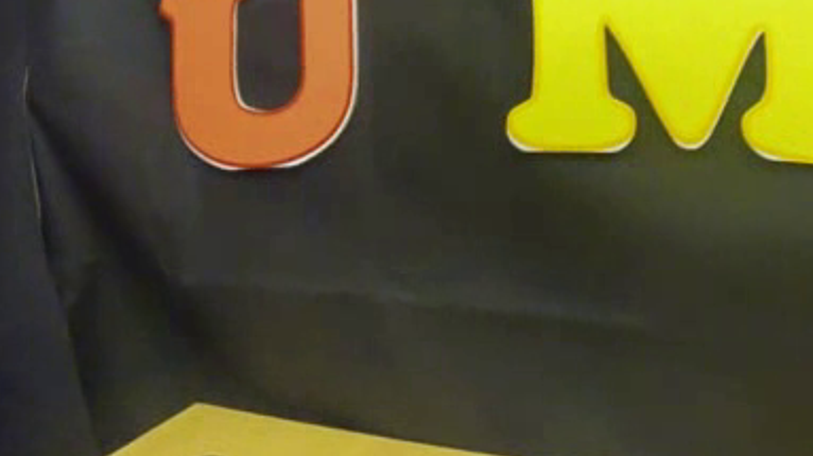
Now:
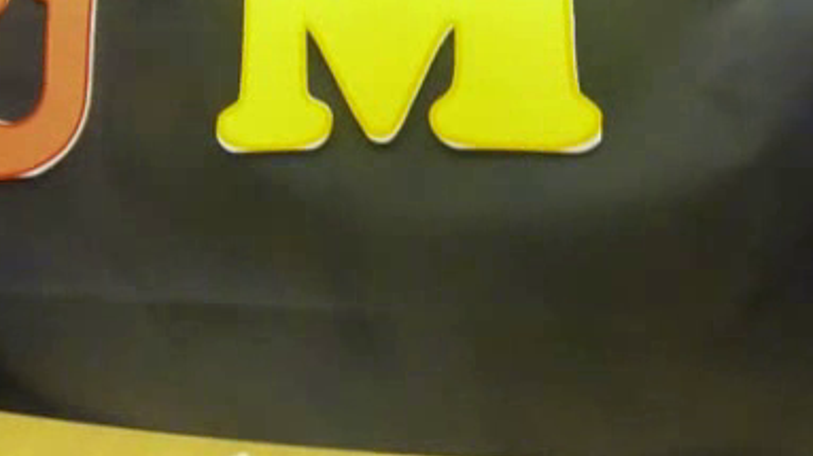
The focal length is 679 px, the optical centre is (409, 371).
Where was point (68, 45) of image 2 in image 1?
[328, 32]
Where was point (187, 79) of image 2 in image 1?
[455, 74]
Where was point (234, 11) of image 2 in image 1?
[521, 3]
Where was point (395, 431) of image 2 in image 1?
[670, 455]
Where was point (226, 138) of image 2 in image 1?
[516, 137]
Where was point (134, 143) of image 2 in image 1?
[400, 138]
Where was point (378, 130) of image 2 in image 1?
[687, 136]
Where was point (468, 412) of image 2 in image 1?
[755, 440]
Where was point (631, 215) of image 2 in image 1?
out of view
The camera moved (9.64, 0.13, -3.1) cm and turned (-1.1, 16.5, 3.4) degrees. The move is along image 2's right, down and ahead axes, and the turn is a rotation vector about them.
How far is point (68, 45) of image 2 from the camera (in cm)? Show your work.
Same point in image 1: (328, 32)
Lens distortion: too large to triangulate
Estimated depth ≈ 60.6 cm
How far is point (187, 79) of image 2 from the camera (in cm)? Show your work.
Same point in image 1: (455, 74)
Lens distortion: too large to triangulate
Estimated depth ≈ 60.7 cm
